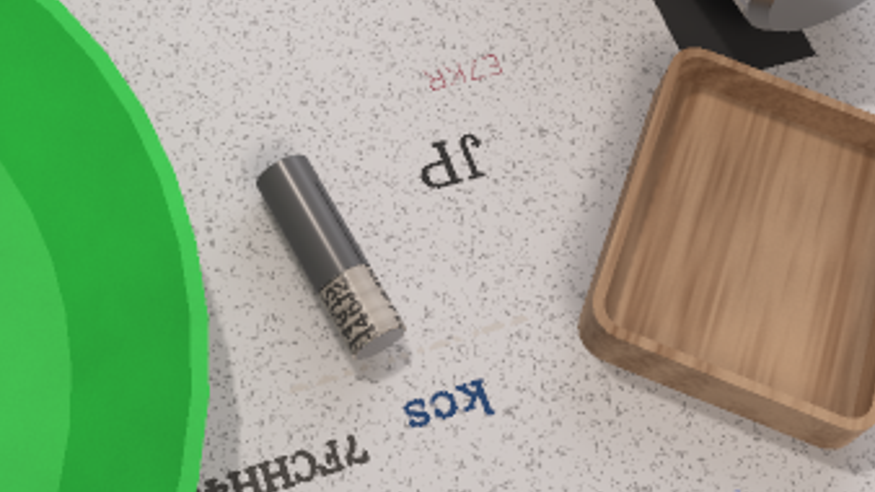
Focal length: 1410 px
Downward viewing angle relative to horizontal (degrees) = 64
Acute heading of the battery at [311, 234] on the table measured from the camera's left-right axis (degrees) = 60
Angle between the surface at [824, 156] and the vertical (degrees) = 90
